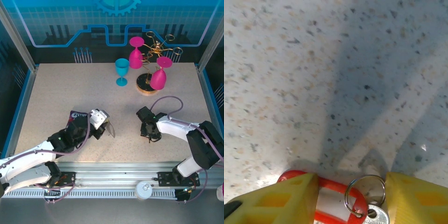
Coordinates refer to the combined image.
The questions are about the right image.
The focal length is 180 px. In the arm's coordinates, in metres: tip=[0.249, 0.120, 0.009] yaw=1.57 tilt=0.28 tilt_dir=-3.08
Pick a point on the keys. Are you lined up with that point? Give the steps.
Keys: pixel (334, 196)
Going straight down, the gripper lands at: (351, 180)
Gap right in the picture ≈ -0.009 m
Gap up in the picture ≈ -0.008 m
Picture right, in the arm's axes = (cos(yaw), sin(yaw)) = (cos(1.57), sin(1.57)) = (0.001, 1.000)
Picture up, in the arm's axes = (-sin(yaw), cos(yaw)) = (-1.000, 0.001)
Move = gap right * picture right + gap up * picture up = -0.009 * (0.001, 1.000) + (-0.008) * (-1.000, 0.001) = (0.008, -0.009) m
Target = tip + move = (0.249, 0.120) + (0.008, -0.009) = (0.257, 0.111) m
Length of the move = sqrt(0.008^2 + (-0.009)^2) = 0.012 m
Lined up (within 0.02 m)? 0.012 < 0.02, so yes
